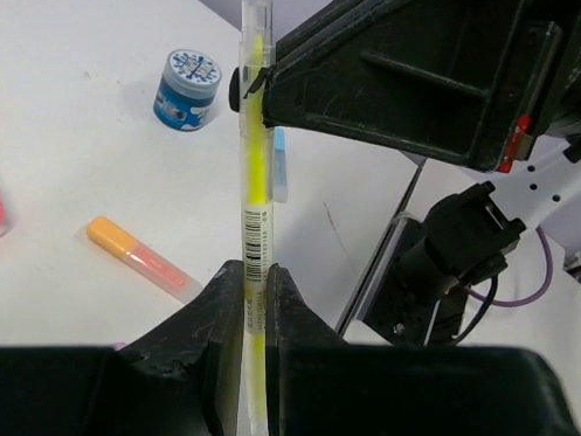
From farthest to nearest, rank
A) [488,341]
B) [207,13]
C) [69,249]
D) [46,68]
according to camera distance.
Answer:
[207,13] > [488,341] > [46,68] > [69,249]

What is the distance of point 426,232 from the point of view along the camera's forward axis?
1.577ft

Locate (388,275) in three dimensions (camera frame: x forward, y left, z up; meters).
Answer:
(0.535, -0.113, -0.067)

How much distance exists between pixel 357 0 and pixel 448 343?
1.541ft

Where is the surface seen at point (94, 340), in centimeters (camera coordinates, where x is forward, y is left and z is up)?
(35.9, 15.7, -9.8)

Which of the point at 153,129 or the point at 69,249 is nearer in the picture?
the point at 69,249

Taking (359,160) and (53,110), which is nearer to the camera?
(53,110)

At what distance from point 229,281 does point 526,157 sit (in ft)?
0.369

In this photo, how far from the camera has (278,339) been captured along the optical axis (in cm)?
8.5

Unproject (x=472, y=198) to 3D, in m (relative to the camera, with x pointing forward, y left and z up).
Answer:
(0.450, -0.176, 0.019)

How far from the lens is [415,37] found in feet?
0.471

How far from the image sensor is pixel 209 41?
683 millimetres

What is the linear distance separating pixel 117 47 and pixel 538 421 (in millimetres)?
645

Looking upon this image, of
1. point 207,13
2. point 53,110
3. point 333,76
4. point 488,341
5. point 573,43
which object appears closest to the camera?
point 333,76

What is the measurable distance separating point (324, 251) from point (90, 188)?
0.260m

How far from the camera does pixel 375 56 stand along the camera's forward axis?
0.445 ft

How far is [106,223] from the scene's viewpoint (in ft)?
1.340

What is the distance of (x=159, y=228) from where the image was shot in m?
0.449

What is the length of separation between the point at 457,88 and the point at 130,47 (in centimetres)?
54.9

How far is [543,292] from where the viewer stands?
65.4 cm

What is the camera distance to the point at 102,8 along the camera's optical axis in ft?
2.026

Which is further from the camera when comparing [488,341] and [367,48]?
[488,341]

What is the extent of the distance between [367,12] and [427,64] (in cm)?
3.2
